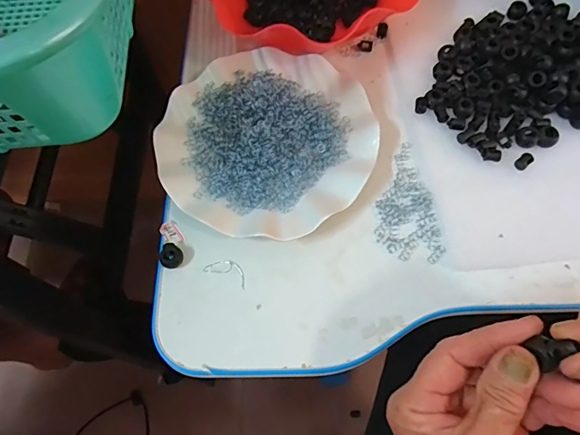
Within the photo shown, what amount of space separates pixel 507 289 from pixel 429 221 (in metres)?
0.076

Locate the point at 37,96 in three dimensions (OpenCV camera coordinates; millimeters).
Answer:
(-136, -65, 233)

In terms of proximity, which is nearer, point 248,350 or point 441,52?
point 248,350

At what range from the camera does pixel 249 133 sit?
362mm

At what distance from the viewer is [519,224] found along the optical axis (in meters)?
0.341

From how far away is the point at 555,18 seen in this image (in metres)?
0.404

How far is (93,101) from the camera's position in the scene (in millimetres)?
257

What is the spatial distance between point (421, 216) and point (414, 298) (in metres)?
0.067

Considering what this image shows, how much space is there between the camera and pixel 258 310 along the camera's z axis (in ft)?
1.063

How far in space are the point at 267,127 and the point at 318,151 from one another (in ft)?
0.156

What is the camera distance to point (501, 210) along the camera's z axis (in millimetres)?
344

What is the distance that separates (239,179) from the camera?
352mm

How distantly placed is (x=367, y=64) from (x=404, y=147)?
0.105 meters

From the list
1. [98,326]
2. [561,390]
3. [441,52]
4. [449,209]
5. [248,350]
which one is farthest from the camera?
[98,326]

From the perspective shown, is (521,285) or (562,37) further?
(562,37)

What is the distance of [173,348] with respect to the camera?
0.314m

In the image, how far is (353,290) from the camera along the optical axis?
32.9 centimetres

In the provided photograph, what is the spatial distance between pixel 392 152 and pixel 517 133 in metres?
0.103

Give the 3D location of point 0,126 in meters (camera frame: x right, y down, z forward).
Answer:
(-0.160, -0.050, 0.238)

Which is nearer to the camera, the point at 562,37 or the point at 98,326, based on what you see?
the point at 562,37

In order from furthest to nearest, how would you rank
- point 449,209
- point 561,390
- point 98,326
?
point 98,326 → point 449,209 → point 561,390

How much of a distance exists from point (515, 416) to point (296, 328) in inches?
5.97

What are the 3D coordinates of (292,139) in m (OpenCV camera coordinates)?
(0.003, -0.066, 0.365)
